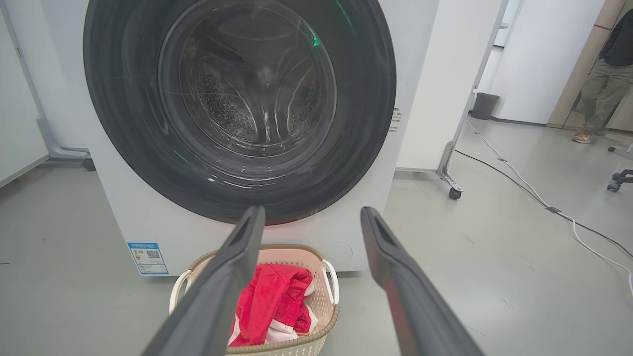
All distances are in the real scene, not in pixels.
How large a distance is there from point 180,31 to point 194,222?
0.34m

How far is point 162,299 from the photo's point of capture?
0.51 meters

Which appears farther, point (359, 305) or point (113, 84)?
point (359, 305)

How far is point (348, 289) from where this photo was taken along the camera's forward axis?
2.031 feet

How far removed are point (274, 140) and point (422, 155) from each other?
33.56 inches

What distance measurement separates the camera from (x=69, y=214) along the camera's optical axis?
68.3cm

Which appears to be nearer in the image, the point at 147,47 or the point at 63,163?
the point at 147,47

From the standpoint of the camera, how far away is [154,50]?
1.138 ft

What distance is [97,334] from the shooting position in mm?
421

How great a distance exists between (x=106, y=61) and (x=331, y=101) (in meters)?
0.33

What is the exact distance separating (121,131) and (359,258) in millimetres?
555

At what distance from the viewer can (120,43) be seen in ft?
1.05

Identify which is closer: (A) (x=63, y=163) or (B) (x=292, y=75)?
(B) (x=292, y=75)

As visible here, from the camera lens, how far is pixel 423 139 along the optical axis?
3.471 ft

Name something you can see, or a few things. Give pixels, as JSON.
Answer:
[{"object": "person", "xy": [601, 89]}]

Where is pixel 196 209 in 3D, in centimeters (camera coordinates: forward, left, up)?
(46.0, 23.3, -4.0)

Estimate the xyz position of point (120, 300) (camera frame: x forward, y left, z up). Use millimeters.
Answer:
(486, 415, -236)

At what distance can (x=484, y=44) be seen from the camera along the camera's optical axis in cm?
88.1
